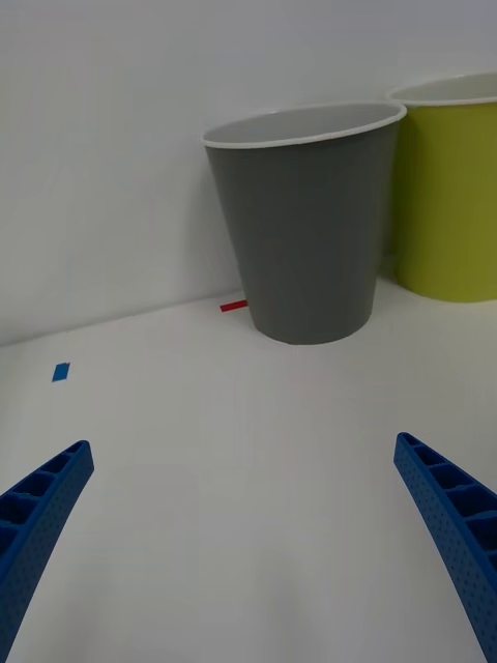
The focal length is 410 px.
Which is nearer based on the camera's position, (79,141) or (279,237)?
(279,237)

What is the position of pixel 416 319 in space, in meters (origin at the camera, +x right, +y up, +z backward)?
(0.204, 0.017, -0.487)

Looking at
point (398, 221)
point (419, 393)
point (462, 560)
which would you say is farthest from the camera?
point (398, 221)

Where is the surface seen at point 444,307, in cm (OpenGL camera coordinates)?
(24.3, 3.2, -49.8)

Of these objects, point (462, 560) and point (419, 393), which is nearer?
point (462, 560)

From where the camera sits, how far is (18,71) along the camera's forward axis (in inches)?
16.71

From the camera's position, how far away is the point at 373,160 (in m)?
0.359

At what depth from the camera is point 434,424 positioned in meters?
0.359

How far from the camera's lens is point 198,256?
56.9 cm

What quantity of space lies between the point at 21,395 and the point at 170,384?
18.6cm

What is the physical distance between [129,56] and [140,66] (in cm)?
1.4

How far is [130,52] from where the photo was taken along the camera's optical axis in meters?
0.436

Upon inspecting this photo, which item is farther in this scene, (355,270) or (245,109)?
(245,109)

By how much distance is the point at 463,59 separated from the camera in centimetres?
50.6

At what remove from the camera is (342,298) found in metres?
0.447

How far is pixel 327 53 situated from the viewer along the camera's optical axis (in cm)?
47.5

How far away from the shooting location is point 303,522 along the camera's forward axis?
11.97 inches

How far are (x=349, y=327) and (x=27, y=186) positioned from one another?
0.417 metres

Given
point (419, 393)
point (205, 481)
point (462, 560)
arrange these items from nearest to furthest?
point (462, 560) < point (205, 481) < point (419, 393)

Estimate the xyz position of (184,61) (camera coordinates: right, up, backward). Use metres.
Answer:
(-0.070, 0.304, -0.451)

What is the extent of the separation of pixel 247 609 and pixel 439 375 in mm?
276

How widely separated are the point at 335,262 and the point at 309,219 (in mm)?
58

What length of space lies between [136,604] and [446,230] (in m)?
0.462
